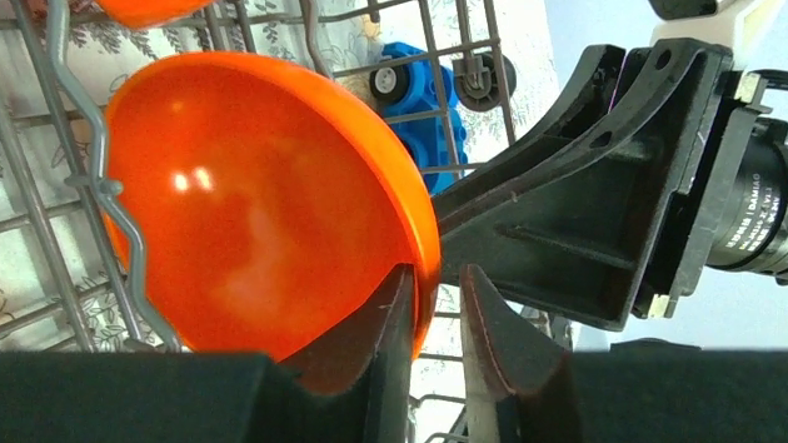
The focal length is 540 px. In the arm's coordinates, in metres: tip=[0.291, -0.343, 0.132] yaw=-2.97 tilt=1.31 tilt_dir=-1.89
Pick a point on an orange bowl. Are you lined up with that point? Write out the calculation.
Orange bowl: pixel (277, 198)
Going straight down, the gripper lands at: (316, 269)
Gap right in the picture ≈ -0.009 m
Gap up in the picture ≈ 0.022 m
Picture right, in the arm's axes = (cos(yaw), sin(yaw)) = (cos(-2.97), sin(-2.97)) = (-0.985, -0.171)
Picture up, in the arm's axes = (-sin(yaw), cos(yaw)) = (0.171, -0.985)
Move = gap right * picture right + gap up * picture up = -0.009 * (-0.985, -0.171) + 0.022 * (0.171, -0.985) = (0.013, -0.020) m
New position = tip + move = (0.291, -0.343) + (0.013, -0.020) = (0.304, -0.363) m
Distance to move = sqrt(0.013^2 + (-0.020)^2) = 0.024 m
Lined up (within 0.02 m)? 0.024 >= 0.02, so no
